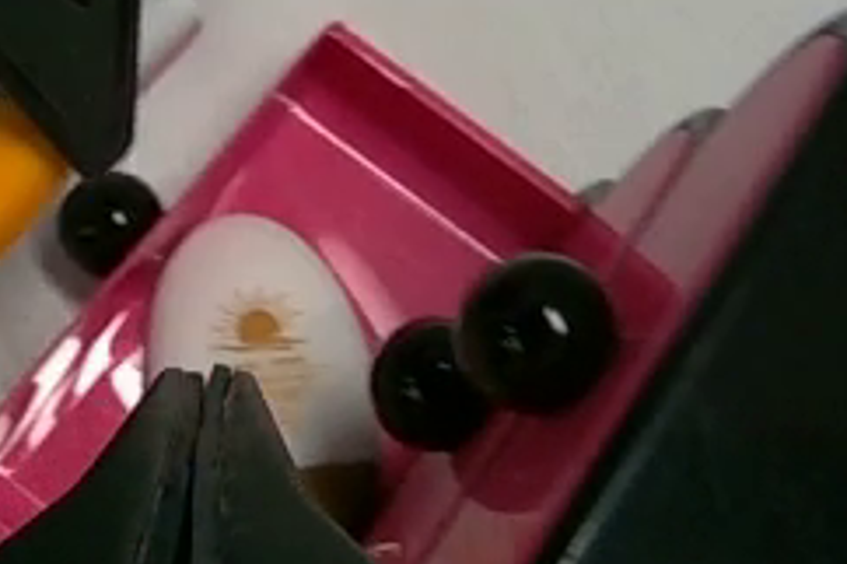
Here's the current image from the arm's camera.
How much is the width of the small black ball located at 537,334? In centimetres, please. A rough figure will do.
3
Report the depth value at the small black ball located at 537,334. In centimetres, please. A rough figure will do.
25
